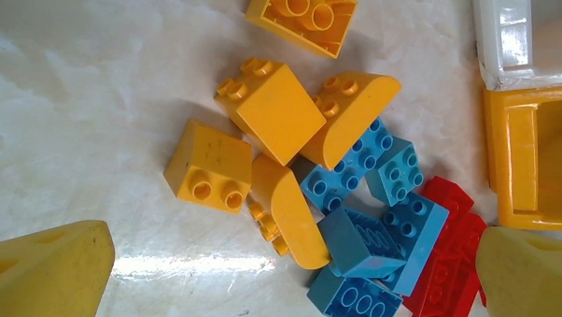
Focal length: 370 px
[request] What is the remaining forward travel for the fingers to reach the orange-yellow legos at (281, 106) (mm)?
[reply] 83 mm.
